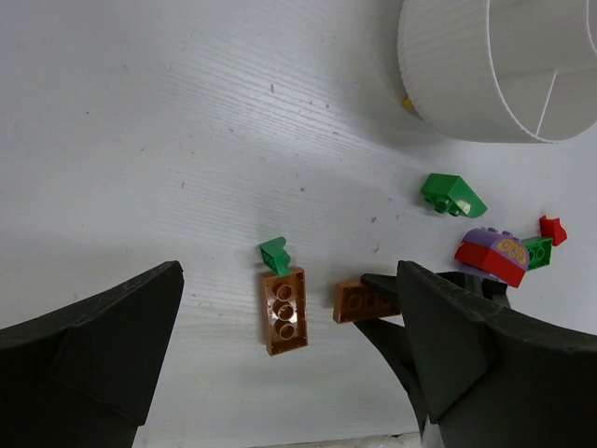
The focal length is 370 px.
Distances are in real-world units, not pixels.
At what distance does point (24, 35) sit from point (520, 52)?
282 millimetres

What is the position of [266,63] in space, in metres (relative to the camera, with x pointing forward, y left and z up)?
(0.240, 0.023, 0.109)

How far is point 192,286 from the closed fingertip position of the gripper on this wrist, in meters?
0.125

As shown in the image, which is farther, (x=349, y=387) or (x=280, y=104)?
(x=349, y=387)

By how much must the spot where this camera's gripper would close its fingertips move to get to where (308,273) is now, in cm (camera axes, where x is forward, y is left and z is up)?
(13.8, -1.1, -1.9)

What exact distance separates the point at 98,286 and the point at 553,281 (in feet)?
1.560

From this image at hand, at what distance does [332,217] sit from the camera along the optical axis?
0.938 ft

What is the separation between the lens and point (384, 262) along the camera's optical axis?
317mm

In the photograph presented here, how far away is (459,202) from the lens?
296 mm

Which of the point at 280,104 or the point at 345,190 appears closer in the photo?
the point at 280,104

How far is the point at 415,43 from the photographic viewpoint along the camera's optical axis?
0.780 ft

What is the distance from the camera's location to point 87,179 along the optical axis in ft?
0.694

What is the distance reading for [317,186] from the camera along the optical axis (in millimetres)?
275

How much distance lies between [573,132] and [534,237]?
183 millimetres

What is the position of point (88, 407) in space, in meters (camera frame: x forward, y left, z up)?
(0.087, 0.051, -0.043)

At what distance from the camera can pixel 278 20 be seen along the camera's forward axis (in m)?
0.238

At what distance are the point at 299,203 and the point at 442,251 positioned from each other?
0.158 m

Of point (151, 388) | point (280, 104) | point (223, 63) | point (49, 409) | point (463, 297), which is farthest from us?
point (280, 104)

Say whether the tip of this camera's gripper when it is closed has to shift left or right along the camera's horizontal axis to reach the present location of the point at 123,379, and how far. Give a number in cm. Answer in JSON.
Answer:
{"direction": "left", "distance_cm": 4.5}

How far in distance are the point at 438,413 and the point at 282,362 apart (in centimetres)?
20.3

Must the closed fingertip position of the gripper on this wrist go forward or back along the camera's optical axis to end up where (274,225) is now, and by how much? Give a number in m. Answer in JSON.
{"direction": "forward", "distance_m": 0.118}

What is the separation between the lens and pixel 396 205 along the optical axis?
1.018ft

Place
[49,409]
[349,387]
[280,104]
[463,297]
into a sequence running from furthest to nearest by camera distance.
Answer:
[349,387], [280,104], [463,297], [49,409]

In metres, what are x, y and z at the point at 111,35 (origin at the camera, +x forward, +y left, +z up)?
(0.202, 0.106, 0.108)

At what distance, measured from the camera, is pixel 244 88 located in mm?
238

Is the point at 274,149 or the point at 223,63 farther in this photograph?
the point at 274,149

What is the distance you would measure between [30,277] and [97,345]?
159 millimetres
